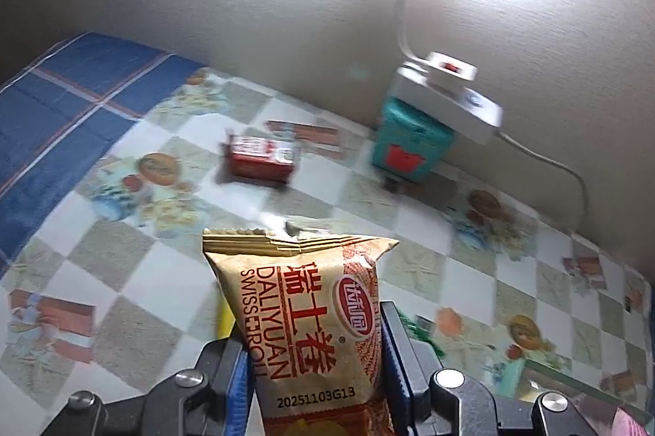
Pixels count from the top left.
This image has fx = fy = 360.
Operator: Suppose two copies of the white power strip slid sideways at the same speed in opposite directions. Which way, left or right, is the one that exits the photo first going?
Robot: right
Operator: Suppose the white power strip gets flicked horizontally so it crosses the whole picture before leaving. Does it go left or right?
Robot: left
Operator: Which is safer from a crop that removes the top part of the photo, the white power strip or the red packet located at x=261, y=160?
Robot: the red packet
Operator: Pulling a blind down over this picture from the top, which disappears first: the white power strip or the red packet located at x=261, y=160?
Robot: the white power strip
